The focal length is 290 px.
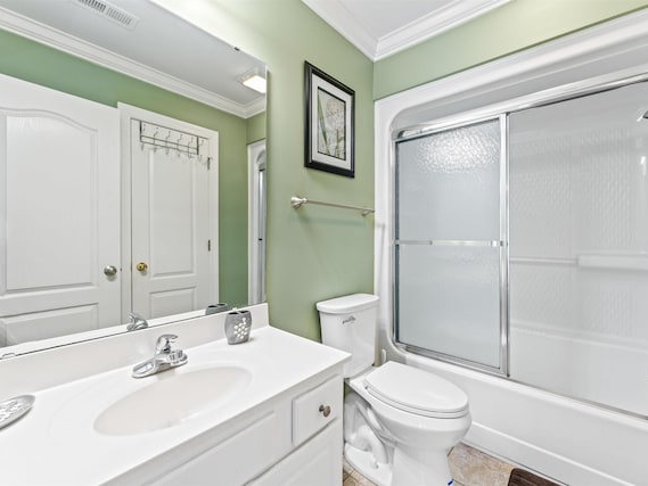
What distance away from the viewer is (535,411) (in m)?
1.46

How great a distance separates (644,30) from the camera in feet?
3.94

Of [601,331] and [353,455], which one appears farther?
[601,331]

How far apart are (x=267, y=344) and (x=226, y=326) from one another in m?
0.18

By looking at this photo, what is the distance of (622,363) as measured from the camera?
180 centimetres

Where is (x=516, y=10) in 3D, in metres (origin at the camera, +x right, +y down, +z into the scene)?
(0.97, -1.17, 1.47)

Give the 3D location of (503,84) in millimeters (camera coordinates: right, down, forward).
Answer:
(986, -866, 1599)

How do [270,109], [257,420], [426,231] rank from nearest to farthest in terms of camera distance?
1. [257,420]
2. [270,109]
3. [426,231]

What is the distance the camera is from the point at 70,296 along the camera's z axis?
2.80 feet

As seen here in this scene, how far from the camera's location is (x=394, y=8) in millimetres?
1643

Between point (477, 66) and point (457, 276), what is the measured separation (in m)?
1.23

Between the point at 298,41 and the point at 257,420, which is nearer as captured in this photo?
the point at 257,420

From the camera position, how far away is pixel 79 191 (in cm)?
85

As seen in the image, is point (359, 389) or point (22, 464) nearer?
point (22, 464)

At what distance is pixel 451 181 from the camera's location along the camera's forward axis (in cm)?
193

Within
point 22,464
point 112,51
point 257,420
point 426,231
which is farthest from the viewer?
point 426,231

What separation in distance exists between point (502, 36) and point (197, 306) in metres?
1.96

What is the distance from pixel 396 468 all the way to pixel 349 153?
163 cm

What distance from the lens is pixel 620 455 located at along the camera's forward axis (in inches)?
49.8

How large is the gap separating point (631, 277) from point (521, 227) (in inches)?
26.2

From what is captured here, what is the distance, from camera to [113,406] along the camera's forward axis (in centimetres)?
75

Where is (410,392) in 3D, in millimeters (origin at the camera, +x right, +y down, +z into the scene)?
(389, 670, 1316)

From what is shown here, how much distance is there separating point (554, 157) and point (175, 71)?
238cm
